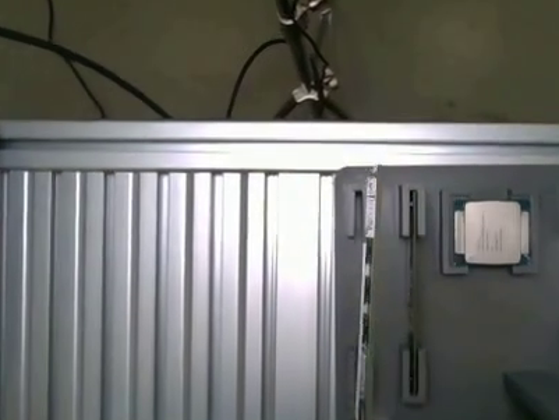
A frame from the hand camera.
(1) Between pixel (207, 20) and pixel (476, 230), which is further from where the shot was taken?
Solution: Pixel (207, 20)
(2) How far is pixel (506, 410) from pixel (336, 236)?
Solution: 168 mm
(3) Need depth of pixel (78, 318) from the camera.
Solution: 411 mm
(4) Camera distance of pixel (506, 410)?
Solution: 358 mm
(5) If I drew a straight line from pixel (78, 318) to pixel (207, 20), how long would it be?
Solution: 1023 mm
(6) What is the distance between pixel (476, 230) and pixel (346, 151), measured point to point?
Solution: 107 mm
